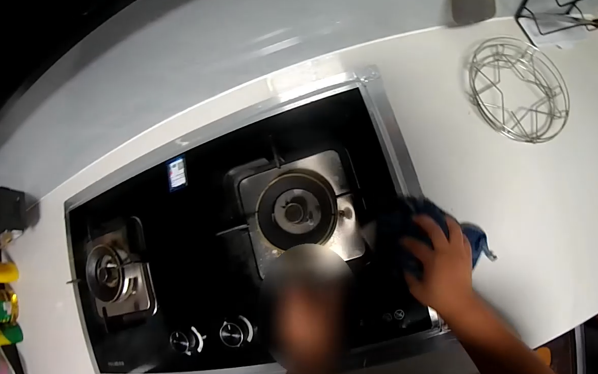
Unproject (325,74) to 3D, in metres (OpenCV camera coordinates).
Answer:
(0.047, -0.211, 0.559)

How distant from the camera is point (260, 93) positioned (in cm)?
58.2

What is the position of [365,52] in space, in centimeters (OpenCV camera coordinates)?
(13.7, -28.9, 61.6)

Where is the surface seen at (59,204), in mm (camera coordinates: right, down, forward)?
(-642, 29, 660)

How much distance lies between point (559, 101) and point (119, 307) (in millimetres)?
936

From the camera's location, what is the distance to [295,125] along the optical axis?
1.727ft

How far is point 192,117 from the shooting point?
60.6 centimetres

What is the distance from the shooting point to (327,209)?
0.453 meters

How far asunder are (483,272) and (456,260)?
18.1 cm

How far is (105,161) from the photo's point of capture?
2.086 feet

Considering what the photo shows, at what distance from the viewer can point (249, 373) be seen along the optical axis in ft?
1.541

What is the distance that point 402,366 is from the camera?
42.2 cm

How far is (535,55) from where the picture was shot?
1.359 ft

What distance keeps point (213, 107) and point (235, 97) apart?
49 mm

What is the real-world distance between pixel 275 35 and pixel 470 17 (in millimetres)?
334

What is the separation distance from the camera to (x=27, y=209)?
0.648 metres

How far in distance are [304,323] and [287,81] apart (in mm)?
419
